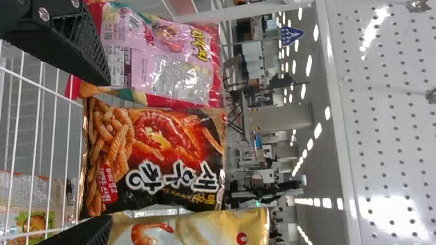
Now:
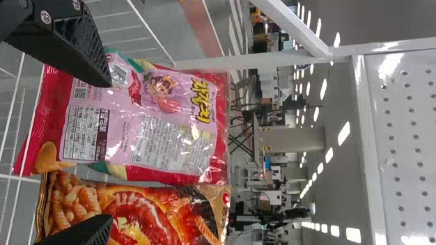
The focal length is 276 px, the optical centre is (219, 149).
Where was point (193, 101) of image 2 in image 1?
[193, 44]
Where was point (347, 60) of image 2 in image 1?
[312, 5]
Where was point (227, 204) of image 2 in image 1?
[225, 123]
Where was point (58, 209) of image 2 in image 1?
[100, 124]
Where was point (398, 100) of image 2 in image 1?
[351, 32]
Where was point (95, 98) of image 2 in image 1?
[120, 39]
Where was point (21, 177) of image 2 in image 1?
[70, 100]
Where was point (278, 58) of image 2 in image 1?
[258, 8]
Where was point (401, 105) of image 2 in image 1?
[353, 36]
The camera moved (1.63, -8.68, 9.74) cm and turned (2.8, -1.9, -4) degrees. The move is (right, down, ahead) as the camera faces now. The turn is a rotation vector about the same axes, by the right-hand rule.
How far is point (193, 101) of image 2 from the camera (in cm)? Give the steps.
Match in image 1: (193, 44)
Lens distortion: small
Corrected for the turn = (193, 44) rotated by (-2.8, 1.9, 4) degrees = (209, 58)
Shift in y = 58 - 101 = -43 px
Pixels from centre = 58 - 149 = -91 px
Depth = (focal length * move down - pixels from centre * move ahead) / shift = (276 * (-8.68) - (-91) * 9.74) / (-43) = (-2395.68 - (-886.34)) / (-43) = -1509.34 / (-43) = 35.1 cm
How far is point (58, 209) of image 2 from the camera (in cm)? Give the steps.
Match in image 1: (100, 124)
Lens distortion: small
Corrected for the turn = (100, 124) rotated by (-2.8, 1.9, 4) degrees = (113, 130)
Shift in y = 130 - 209 = -79 px
Pixels from centre = 130 - 149 = -19 px
Depth = (focal length * move down - pixels from centre * move ahead) / shift = (276 * (-8.68) - (-19) * 9.74) / (-79) = (-2395.68 - (-185.06)) / (-79) = -2210.62 / (-79) = 28.0 cm
